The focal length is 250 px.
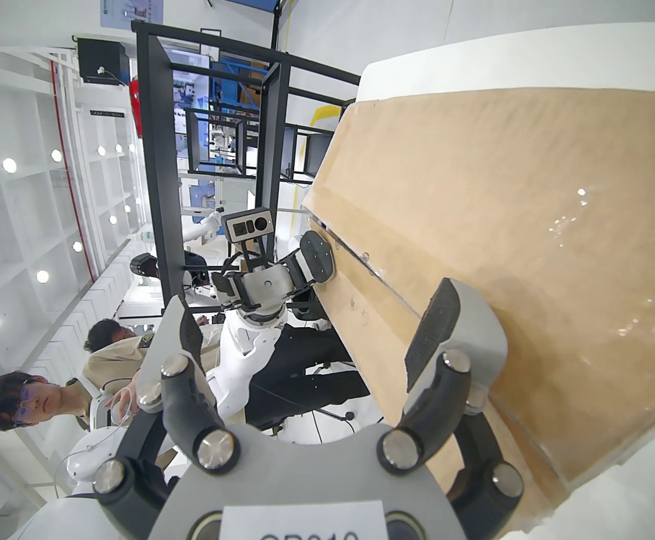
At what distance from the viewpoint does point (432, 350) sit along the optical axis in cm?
8.1

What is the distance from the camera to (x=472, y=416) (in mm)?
77

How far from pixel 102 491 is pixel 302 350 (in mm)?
996

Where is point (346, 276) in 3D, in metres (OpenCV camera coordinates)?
(0.030, 0.002, 0.251)

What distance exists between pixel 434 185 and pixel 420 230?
0.028 meters

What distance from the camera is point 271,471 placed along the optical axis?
0.056 metres

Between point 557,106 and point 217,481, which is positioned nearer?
point 217,481

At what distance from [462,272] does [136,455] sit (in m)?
0.143

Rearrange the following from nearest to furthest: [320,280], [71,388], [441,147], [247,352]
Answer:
[441,147] < [320,280] < [247,352] < [71,388]

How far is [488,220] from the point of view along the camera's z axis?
119 mm

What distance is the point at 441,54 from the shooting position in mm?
316

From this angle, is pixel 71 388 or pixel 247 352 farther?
pixel 71 388

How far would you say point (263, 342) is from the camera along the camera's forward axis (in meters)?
0.452

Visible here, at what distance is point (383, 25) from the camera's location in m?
1.309

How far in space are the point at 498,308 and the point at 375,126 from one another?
179 millimetres

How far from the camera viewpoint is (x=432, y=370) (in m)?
0.072

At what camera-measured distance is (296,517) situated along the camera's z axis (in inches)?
2.01

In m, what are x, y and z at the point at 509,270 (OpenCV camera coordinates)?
(0.089, -0.003, 0.109)

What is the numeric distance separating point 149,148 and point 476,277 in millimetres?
799

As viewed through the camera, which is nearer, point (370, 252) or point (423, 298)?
point (423, 298)

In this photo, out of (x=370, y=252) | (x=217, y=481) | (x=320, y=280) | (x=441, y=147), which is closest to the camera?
(x=217, y=481)

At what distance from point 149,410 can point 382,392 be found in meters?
0.172

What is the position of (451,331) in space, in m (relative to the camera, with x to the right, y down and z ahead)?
(0.043, 0.017, 0.077)
